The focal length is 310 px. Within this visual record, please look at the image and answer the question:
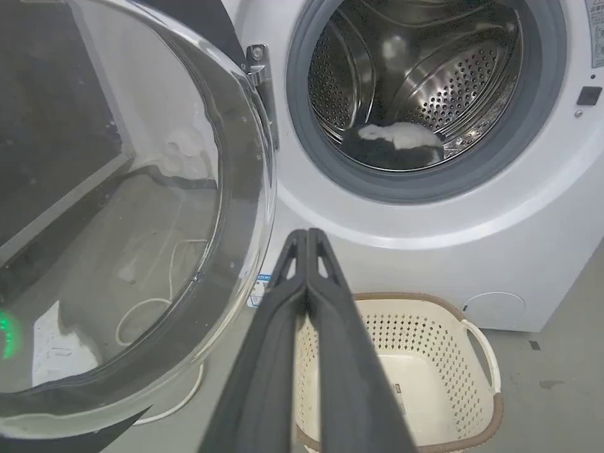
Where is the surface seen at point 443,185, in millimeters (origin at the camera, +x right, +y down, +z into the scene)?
(212, -62, 455)

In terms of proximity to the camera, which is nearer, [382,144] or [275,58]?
[275,58]

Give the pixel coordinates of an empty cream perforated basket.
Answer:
(476, 353)

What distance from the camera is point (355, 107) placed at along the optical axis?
764mm

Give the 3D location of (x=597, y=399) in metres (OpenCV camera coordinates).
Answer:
(0.522, 0.308, 0.508)

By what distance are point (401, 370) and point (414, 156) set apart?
403mm

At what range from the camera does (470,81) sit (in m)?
0.615

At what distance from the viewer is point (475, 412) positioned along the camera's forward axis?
1.410 ft

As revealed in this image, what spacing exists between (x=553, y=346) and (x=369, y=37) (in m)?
0.761

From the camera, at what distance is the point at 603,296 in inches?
26.31

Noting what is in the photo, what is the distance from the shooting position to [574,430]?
0.479 metres

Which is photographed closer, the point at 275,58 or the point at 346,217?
the point at 275,58

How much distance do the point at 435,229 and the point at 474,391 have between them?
0.249 m

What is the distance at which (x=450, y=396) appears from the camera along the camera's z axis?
0.519m

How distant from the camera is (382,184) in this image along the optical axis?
485 mm

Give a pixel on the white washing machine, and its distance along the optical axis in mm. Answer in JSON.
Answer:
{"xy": [476, 239], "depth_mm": 478}

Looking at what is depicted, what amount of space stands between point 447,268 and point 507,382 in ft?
0.823

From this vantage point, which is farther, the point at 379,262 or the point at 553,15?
the point at 379,262

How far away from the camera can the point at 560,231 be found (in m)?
0.441
